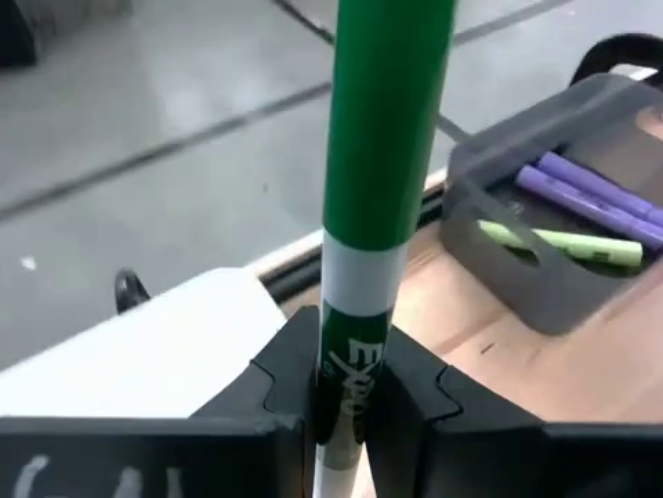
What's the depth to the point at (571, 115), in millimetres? approx. 402mm
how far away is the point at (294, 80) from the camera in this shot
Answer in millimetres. approx. 2102mm
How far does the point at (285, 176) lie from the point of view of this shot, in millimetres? approx. 1684mm
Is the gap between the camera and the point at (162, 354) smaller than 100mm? no
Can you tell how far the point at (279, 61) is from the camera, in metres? approx. 2.223m
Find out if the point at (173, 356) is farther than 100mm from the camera yes
